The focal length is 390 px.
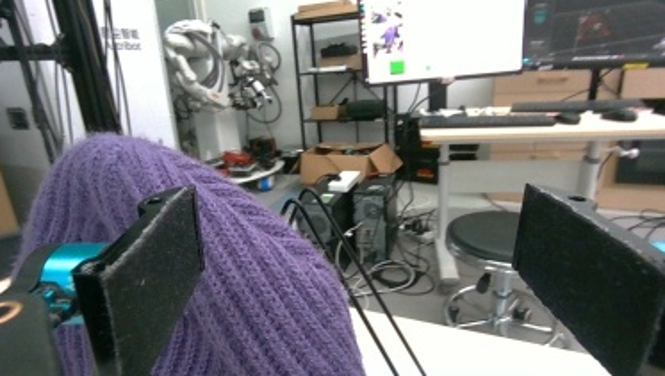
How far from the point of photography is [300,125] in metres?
3.25

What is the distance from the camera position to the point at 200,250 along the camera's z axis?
0.10m

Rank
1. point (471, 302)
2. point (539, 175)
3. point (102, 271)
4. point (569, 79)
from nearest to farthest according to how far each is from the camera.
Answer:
point (102, 271) → point (471, 302) → point (539, 175) → point (569, 79)

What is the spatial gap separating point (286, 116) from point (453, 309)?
8.198ft

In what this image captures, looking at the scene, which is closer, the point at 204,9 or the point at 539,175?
the point at 539,175

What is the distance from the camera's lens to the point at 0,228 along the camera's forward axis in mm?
1565

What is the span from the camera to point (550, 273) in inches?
3.64

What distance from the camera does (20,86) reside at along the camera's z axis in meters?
1.70

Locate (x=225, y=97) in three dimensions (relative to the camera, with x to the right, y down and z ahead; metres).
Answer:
(-0.792, -0.673, 2.838)

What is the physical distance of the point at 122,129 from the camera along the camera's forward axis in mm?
1298

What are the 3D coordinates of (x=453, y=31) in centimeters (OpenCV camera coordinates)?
(46.9, -60.9, 151.8)

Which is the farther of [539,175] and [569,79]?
[569,79]

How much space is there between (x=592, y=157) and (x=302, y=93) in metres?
2.29

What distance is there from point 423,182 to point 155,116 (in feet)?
6.07

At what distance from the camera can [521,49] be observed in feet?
4.89

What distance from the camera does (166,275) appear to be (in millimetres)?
79

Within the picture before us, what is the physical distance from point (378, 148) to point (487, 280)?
1.75 metres
